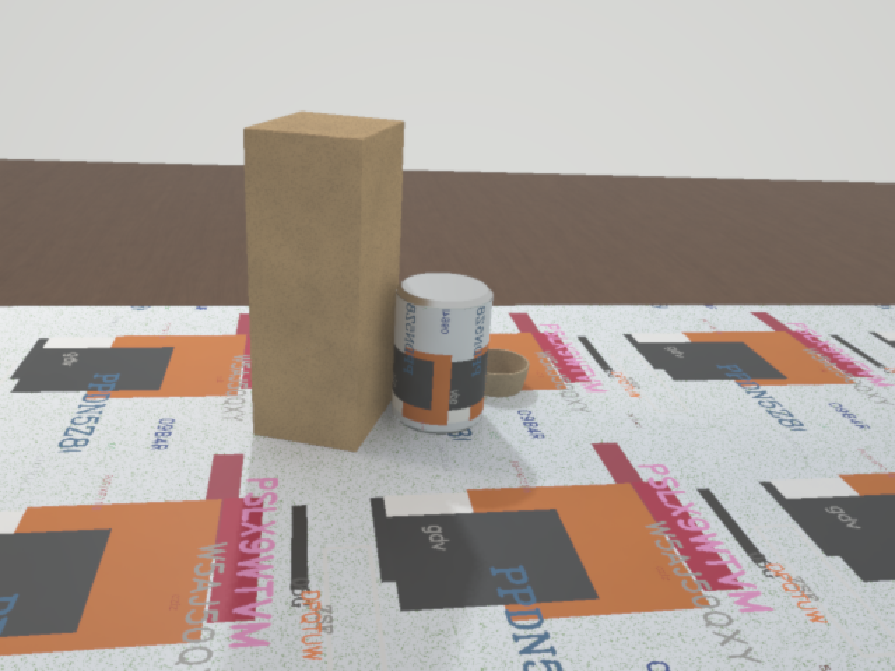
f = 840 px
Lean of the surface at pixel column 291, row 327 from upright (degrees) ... 0°
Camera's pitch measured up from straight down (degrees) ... 68°
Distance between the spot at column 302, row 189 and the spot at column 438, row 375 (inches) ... 7 inches
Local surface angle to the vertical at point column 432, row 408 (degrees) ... 0°
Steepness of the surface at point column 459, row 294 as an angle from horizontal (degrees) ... 1°
